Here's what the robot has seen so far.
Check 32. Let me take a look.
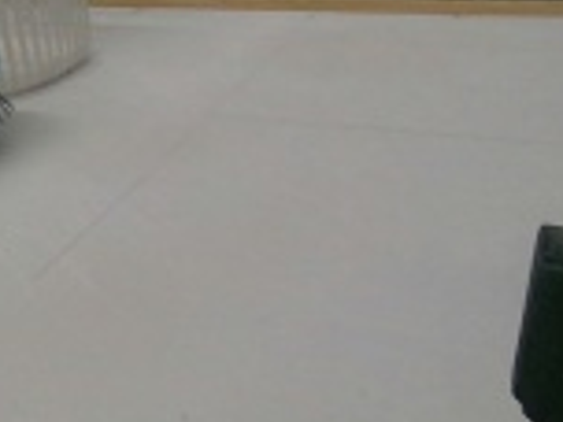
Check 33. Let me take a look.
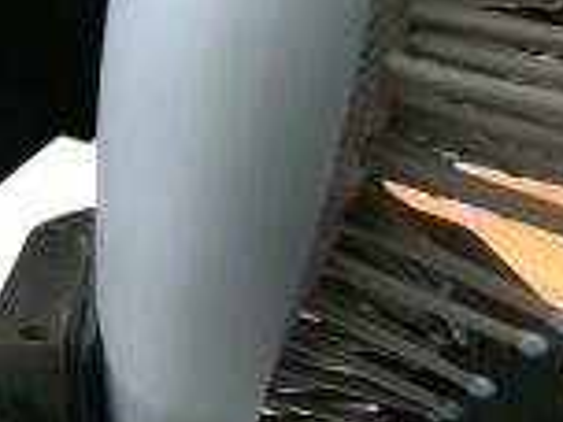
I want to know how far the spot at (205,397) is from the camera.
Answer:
By my estimate, the spot at (205,397) is 7.4 cm from the camera.
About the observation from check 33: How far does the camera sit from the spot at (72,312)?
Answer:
Looking through the camera, the spot at (72,312) is about 7.9 cm away.
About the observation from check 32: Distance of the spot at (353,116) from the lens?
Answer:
The spot at (353,116) is at a depth of 35.0 cm.
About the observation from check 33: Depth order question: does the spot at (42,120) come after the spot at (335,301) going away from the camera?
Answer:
yes
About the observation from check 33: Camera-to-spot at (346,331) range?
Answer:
The spot at (346,331) appears at a camera distance of 8.9 cm.
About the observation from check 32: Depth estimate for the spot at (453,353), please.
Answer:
Measured from the camera, the spot at (453,353) is 21.7 cm away.
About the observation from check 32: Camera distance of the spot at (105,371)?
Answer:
The distance between the camera and the spot at (105,371) comes out to 21.5 cm.
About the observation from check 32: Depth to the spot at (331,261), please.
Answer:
From where the picture was taken, the spot at (331,261) is about 25.7 cm away.
